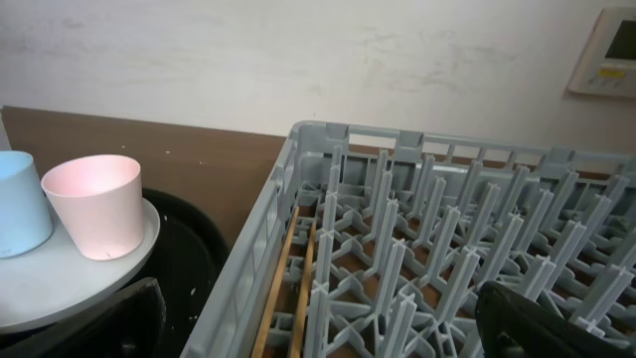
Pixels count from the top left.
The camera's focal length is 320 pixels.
### If a pan meant to centre the light-blue cup located at column 25, row 218 went the wrong way, which edge of the view would the light-blue cup located at column 25, row 218 drift toward, left or right?
Left.

### If the gripper slid straight sideways into the light-blue cup located at column 25, row 218, which side of the light-blue cup located at column 25, row 218, as the camera sees it, would take the hit, left or right?
Right.

